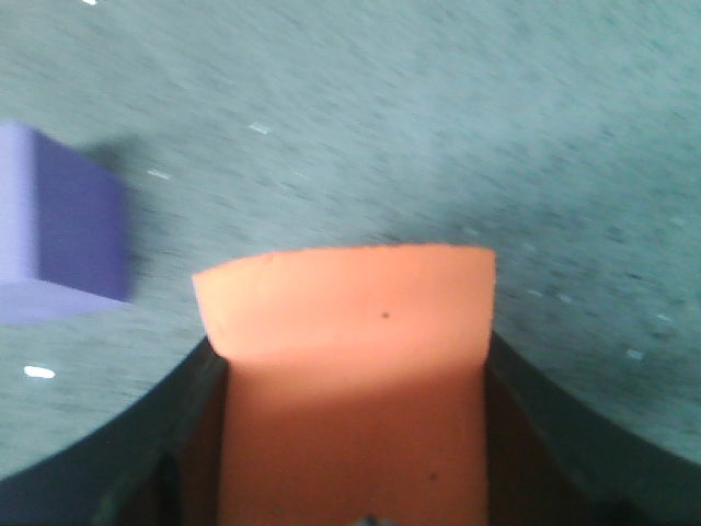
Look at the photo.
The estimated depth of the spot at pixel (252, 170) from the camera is 9.6 inches.
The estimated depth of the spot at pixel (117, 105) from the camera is 10.5 inches.
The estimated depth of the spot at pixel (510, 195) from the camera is 8.7 inches.
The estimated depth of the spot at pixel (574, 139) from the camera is 8.7 inches.
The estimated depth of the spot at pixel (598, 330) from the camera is 7.9 inches.
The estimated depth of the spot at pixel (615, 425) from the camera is 3.1 inches.
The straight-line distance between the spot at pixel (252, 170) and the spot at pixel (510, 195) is 4.5 inches.
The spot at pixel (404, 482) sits 3.7 inches from the camera.
